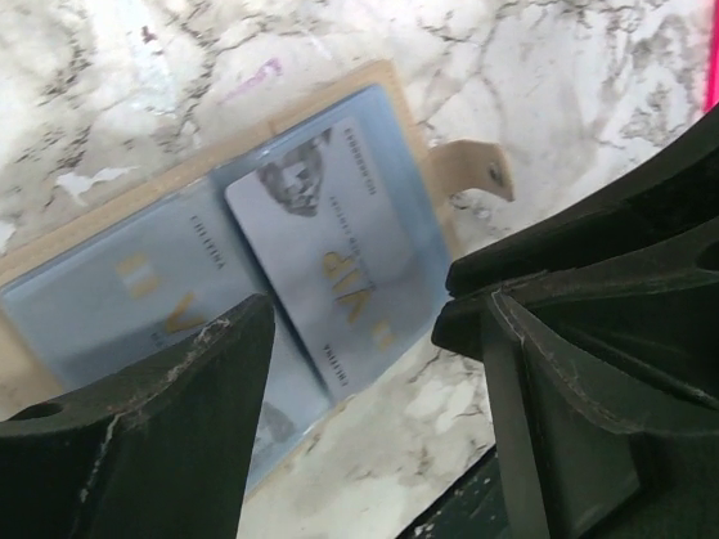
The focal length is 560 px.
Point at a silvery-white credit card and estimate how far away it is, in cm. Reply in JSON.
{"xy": [331, 205], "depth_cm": 19.0}
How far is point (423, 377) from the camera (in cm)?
23.9
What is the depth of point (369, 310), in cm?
20.3
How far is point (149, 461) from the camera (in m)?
0.074
